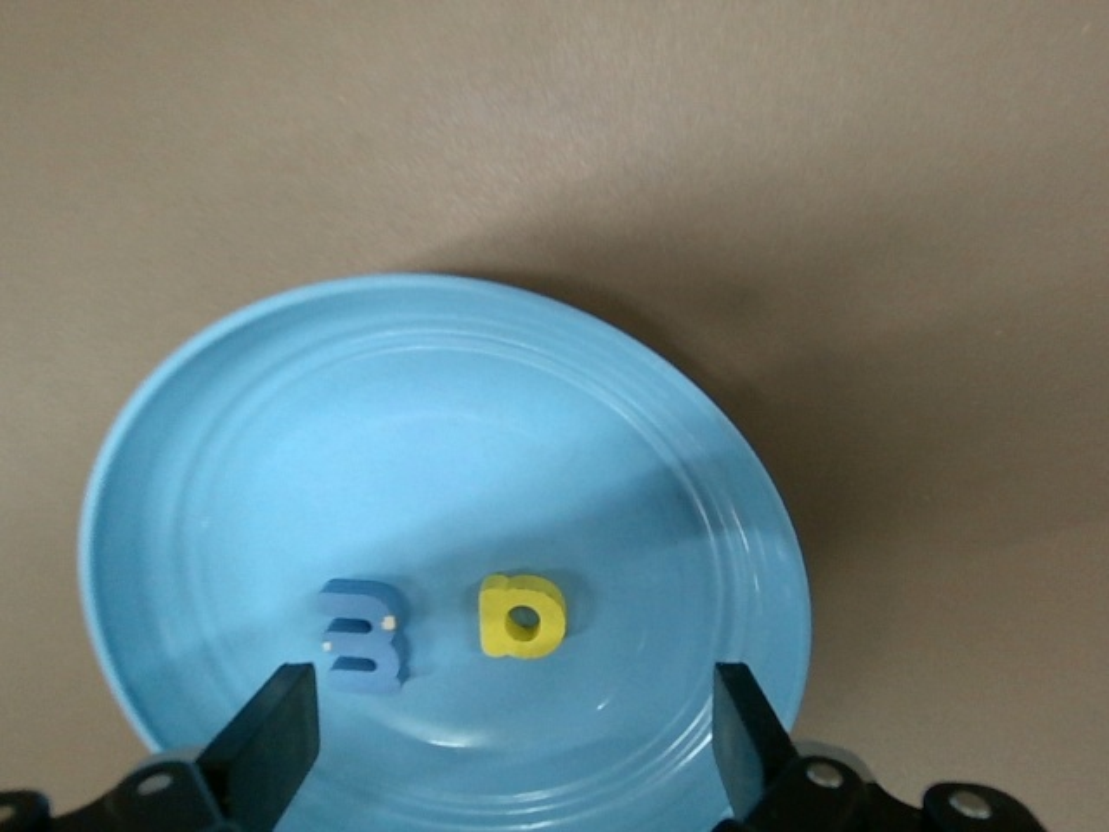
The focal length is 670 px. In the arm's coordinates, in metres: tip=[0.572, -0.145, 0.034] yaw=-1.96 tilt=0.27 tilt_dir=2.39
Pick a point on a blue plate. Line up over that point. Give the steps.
Blue plate: at (208, 449)
Spot straight below the gripper: (532, 611)
Offset right in the picture ≈ -0.088 m
Offset up in the picture ≈ 0.047 m
Picture right, in the arm's axes = (cos(yaw), sin(yaw)) = (cos(-1.96), sin(-1.96)) = (-0.379, -0.925)
Picture up, in the arm's axes = (-sin(yaw), cos(yaw)) = (0.925, -0.379)
Move = offset right * picture right + offset up * picture up = -0.088 * (-0.379, -0.925) + 0.047 * (0.925, -0.379) = (0.077, 0.064) m
New position = tip + move = (0.572, -0.145) + (0.077, 0.064) = (0.649, -0.081) m
Length of the move = sqrt(0.077^2 + 0.064^2) = 0.100 m
Lined up before the move (within 0.02 m)? 0.100 >= 0.02, so no
